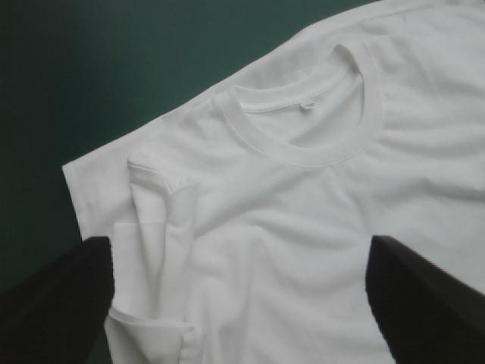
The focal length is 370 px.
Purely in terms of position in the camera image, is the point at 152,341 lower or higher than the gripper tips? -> The point at 152,341 is lower in the camera image.
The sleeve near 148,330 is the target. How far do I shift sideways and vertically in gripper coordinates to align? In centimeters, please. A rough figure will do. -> The alignment correction needed for the sleeve near 148,330 in the gripper frame is 7 cm left and 16 cm down.
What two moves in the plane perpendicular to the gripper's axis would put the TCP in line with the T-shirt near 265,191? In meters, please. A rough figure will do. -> The gripper should go 0.03 m right and 0.09 m down.
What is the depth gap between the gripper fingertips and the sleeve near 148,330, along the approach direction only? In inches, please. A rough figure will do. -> Around 5 in to go.
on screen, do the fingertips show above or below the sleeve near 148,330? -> In the 2D image, the fingertips are above the sleeve near 148,330.
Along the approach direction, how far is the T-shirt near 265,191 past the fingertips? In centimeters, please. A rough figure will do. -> 24 cm forward.
